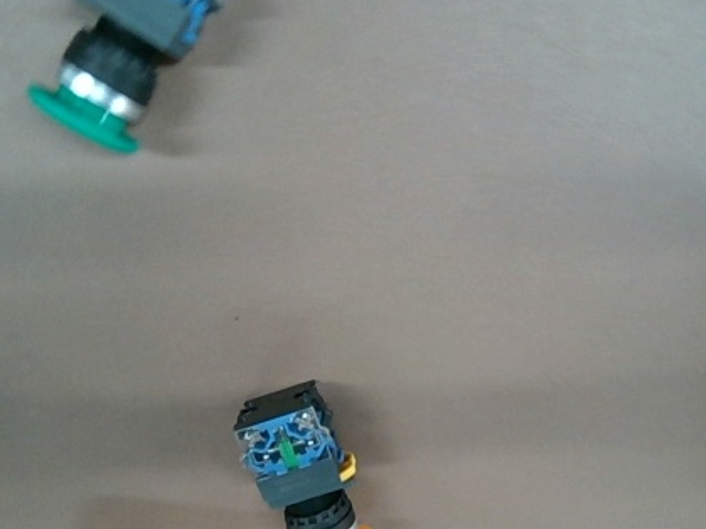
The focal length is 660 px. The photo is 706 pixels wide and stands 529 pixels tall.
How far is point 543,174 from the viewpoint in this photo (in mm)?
260

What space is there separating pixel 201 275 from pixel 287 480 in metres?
0.09

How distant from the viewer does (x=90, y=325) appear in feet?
0.88

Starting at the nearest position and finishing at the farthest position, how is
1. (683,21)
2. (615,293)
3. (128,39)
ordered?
(128,39) < (683,21) < (615,293)

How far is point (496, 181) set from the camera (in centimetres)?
26.0

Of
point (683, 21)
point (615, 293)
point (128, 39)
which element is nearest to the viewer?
point (128, 39)

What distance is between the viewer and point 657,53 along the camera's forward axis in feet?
0.82

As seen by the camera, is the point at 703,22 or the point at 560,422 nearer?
the point at 703,22

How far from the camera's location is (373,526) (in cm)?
29.4

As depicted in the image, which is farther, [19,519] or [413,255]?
[19,519]

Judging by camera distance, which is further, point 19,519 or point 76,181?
point 19,519

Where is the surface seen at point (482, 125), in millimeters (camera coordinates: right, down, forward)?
(50, -53, 255)

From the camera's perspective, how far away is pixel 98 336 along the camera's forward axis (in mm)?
268

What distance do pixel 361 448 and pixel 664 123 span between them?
0.18 m

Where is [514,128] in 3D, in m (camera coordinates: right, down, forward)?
(0.063, -0.052, 0.255)

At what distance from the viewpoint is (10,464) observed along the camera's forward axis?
28.0cm

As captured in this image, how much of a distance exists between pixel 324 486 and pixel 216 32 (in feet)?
0.58

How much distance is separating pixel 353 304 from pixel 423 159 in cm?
6.4

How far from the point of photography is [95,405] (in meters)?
0.28

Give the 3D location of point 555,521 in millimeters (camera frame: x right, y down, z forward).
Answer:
(96, 122, 296)

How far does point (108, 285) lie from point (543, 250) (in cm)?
17.6

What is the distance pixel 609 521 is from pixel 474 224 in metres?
0.16

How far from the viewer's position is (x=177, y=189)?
25.7cm
